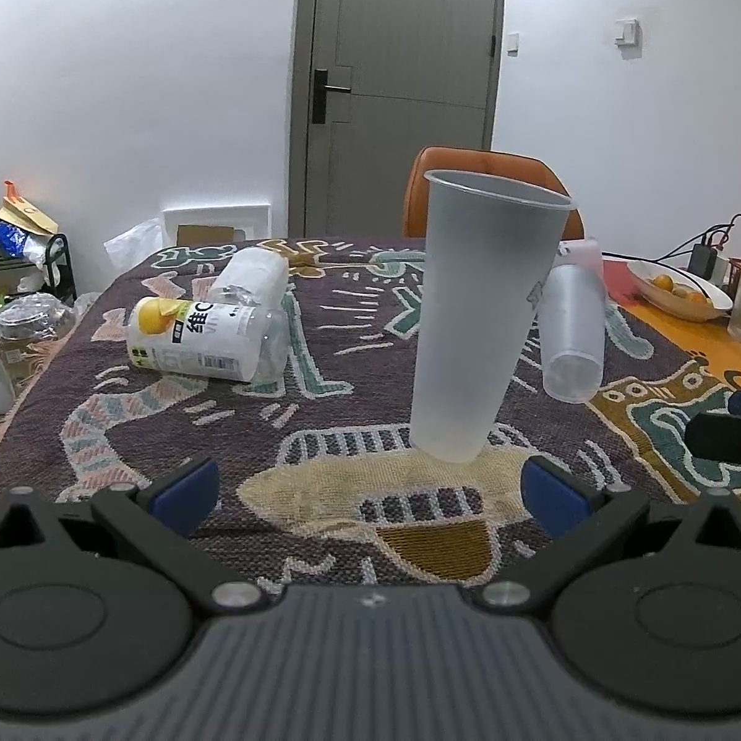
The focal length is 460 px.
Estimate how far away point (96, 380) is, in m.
0.347
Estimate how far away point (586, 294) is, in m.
0.414
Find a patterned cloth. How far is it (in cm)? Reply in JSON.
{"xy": [326, 491], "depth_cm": 27.3}
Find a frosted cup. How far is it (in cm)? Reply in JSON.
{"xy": [495, 231], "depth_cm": 21.5}
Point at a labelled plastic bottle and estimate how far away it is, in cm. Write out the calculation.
Location: (209, 340)
Opposite edges: (203, 376), (212, 303)
Apparent span = √((212 - 203)² + (376 - 303)²) = 74 px
Actual span ≈ 5.8 cm
Depth = focal length · actual span / apparent span = 460 · 5.8 / 74 = 36.1 cm
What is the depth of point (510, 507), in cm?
27.1
